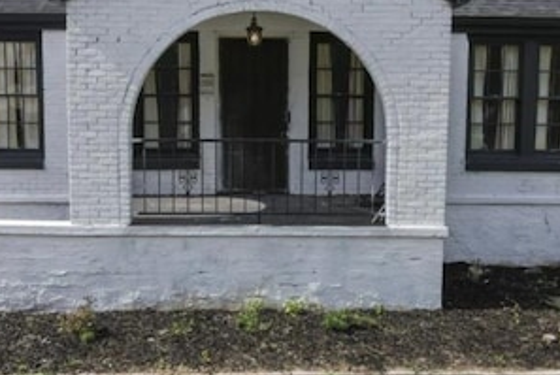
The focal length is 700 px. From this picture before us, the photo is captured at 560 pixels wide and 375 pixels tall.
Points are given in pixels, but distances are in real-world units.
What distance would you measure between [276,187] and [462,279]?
9.66ft

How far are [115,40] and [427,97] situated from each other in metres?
3.15

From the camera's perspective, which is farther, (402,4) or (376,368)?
(402,4)

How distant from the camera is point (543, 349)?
6308 mm

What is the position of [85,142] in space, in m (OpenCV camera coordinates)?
(-1.94, -0.45, 6.98)

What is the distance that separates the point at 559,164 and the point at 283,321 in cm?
464

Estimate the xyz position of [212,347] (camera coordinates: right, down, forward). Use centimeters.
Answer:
(-61, 144, 630)

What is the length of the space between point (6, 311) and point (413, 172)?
173 inches

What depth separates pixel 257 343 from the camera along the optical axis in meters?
6.38

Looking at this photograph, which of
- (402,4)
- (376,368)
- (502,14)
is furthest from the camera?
(502,14)

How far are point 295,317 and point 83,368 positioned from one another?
2.11 m

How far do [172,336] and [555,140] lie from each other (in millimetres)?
5987

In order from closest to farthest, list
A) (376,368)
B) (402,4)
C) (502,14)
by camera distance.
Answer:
(376,368)
(402,4)
(502,14)

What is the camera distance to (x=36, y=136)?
9.53 meters

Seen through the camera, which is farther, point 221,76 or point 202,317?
point 221,76

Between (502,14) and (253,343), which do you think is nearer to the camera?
(253,343)

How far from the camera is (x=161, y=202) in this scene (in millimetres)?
8725

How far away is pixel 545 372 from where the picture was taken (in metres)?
5.82

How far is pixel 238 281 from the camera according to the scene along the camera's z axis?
7171 mm

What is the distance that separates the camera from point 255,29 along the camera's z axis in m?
8.50

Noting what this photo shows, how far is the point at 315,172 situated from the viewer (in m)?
9.48

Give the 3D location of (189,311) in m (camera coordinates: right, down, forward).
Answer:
(-0.92, 1.26, 7.12)

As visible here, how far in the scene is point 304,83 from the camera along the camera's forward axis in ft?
32.1
